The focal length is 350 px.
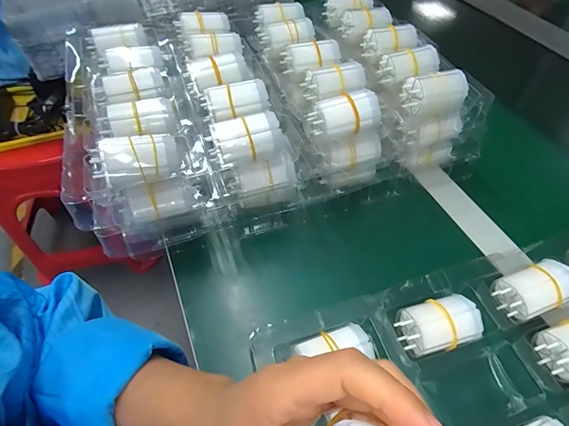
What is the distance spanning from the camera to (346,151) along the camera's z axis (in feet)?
1.088

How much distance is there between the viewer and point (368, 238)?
39.8cm

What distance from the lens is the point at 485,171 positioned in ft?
4.190

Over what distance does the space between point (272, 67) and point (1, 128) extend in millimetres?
648

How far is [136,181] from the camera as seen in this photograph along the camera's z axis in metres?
0.279

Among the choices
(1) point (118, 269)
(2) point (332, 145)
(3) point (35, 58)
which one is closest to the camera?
(2) point (332, 145)

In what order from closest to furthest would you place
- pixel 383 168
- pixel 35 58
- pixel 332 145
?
pixel 332 145
pixel 383 168
pixel 35 58

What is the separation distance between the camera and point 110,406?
0.746ft

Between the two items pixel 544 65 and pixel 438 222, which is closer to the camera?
pixel 438 222

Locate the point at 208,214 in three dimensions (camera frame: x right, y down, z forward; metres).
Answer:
(-0.072, 0.001, 0.335)

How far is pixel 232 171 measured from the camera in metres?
0.309

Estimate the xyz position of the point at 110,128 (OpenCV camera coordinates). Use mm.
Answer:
(-151, -74, 306)

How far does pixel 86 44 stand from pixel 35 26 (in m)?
0.125

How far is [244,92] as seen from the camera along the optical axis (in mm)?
322

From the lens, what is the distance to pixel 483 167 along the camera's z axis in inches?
50.12

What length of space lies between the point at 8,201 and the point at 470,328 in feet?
3.022

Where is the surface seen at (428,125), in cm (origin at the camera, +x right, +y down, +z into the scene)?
(14.5, -8.8, 34.3)

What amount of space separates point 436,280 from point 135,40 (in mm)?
388

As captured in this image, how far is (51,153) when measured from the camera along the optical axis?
73.1 cm

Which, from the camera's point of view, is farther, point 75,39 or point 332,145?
point 75,39

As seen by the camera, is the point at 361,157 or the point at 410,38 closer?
the point at 361,157

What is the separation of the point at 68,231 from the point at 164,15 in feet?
2.858

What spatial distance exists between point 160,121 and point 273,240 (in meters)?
0.161
